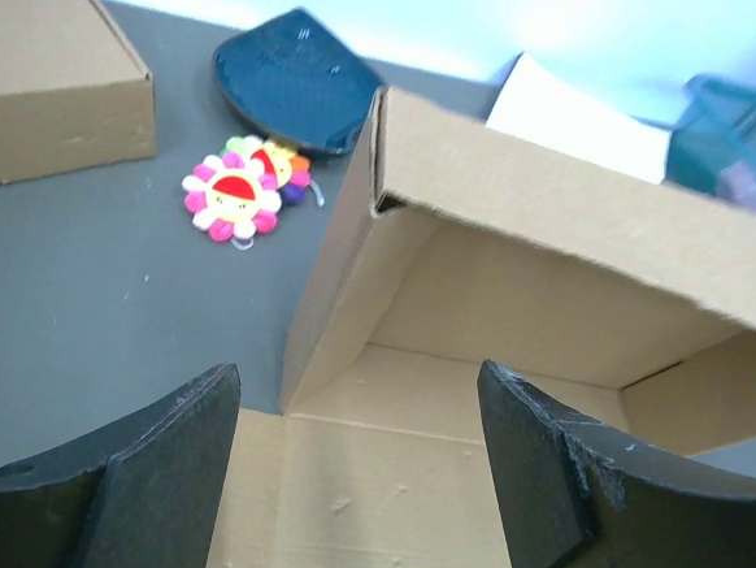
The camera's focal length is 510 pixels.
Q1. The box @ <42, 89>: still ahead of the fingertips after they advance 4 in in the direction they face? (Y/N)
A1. Y

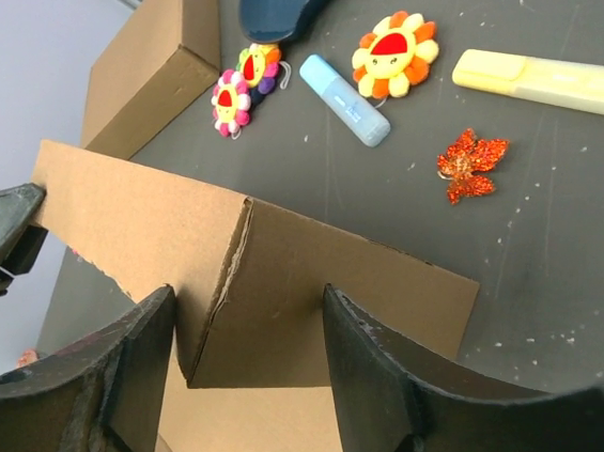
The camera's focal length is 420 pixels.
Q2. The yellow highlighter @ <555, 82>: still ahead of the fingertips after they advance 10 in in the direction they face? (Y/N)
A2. N

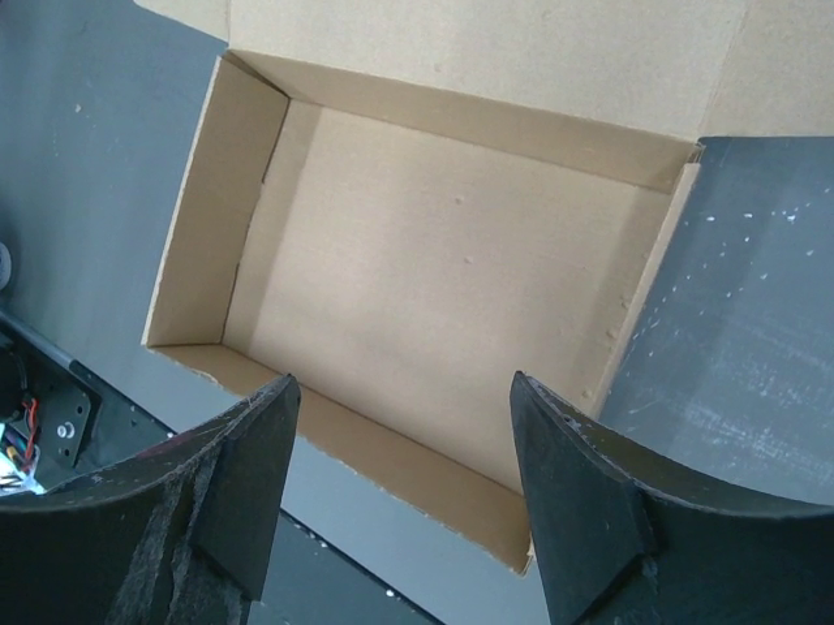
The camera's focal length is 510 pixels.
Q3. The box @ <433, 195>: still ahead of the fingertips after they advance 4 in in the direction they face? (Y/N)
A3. Y

